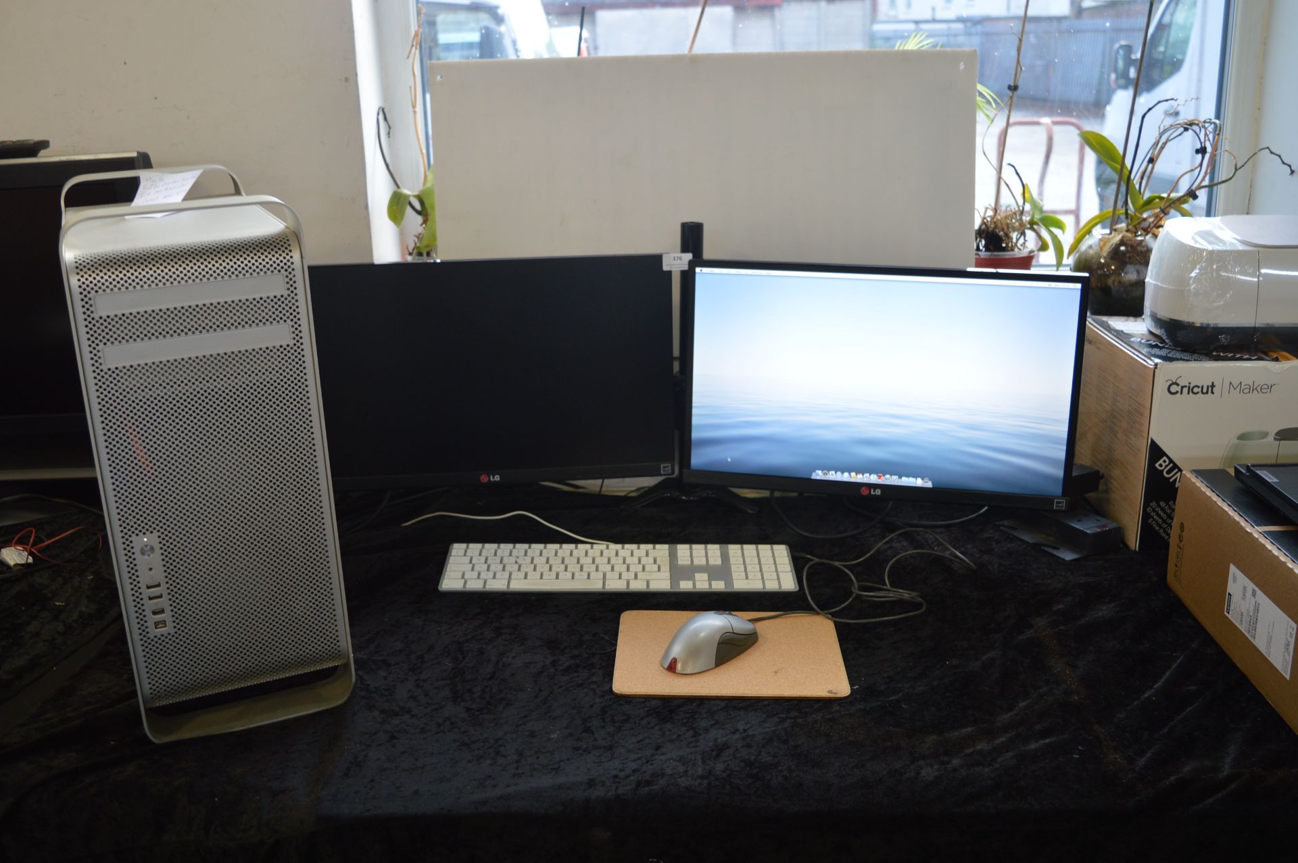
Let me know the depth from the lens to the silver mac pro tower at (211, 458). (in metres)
1.211m.

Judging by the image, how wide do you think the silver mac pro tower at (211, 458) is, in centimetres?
21.4cm.

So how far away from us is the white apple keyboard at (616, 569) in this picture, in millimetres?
1571mm.

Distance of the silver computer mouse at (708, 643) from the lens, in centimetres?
138.9cm.

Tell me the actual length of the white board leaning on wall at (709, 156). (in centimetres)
73.3cm.

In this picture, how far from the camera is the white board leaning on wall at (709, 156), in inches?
68.4in.

